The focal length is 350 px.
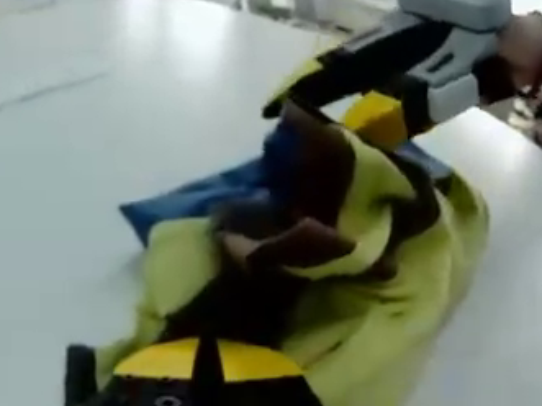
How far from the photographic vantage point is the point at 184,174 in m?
0.223

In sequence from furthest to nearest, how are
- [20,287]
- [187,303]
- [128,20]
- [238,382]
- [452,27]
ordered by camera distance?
1. [128,20]
2. [452,27]
3. [20,287]
4. [187,303]
5. [238,382]

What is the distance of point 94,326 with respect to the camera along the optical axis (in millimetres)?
131

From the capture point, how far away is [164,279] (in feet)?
0.391

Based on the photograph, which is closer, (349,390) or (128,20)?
(349,390)

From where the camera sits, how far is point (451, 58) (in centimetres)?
17.2

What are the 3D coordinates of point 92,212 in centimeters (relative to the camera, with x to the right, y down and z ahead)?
(-10.3, 0.6, 18.3)

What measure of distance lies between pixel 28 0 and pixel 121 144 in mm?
2107

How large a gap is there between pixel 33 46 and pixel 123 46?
15.6 centimetres

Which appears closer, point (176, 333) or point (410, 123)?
point (176, 333)

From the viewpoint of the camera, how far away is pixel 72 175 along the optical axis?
0.202m

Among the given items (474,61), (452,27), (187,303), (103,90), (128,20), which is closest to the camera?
(187,303)

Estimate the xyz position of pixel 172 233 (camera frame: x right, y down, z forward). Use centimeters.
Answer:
(-3.7, 1.2, 12.9)

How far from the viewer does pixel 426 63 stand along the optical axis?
17.7 cm

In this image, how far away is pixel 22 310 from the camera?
12.5 cm

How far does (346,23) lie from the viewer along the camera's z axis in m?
4.237

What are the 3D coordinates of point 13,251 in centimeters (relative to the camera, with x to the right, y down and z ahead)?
(-13.5, 2.7, 14.7)

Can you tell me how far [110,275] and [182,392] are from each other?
95 mm

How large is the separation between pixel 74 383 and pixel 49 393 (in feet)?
0.041

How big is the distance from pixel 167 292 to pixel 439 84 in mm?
163

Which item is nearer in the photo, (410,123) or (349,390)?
(349,390)

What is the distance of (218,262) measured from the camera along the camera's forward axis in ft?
0.373

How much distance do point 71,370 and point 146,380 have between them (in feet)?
0.190
